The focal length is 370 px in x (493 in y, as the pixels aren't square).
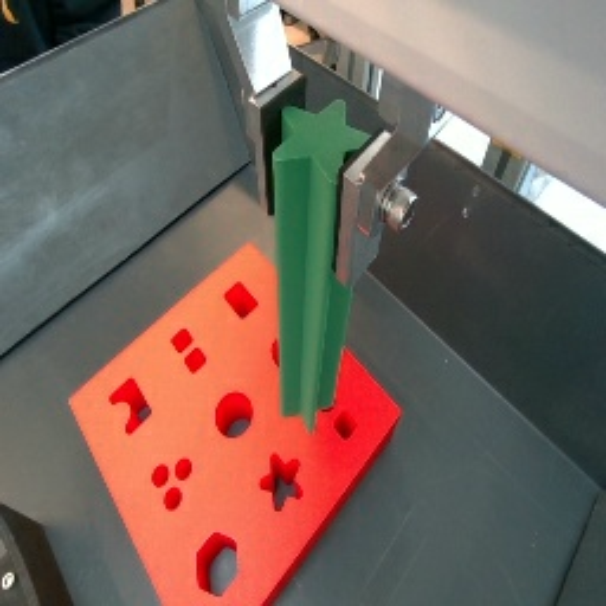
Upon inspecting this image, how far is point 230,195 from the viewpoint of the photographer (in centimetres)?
56.0

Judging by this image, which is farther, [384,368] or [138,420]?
[384,368]

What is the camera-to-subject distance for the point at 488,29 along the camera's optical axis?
0.062 meters

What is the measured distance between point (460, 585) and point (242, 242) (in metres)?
0.385

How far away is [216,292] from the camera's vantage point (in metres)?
0.414

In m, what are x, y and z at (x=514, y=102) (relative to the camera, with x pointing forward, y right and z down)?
(0.063, 0.038, -0.026)

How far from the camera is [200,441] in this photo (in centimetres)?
33.7

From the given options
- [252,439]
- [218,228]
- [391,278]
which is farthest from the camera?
[218,228]

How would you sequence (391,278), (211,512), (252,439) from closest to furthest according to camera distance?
(211,512), (252,439), (391,278)

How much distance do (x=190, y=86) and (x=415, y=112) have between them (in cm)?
52.8

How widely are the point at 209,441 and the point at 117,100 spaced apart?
1.245ft

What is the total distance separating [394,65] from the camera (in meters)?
0.079

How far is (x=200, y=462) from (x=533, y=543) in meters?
0.313

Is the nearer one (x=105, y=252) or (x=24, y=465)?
(x=24, y=465)

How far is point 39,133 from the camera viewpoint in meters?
0.455

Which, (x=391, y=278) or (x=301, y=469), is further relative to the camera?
(x=391, y=278)

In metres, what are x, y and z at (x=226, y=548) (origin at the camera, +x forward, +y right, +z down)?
(0.336, -0.064, 0.168)

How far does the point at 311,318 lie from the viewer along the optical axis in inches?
6.45

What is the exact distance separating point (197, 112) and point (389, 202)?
516 mm

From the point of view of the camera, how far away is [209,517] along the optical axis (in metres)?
0.308

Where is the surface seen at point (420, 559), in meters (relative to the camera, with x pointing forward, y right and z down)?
(0.336, 0.114, 0.177)

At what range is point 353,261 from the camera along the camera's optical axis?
0.407 ft

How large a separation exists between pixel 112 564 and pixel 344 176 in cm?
35.8
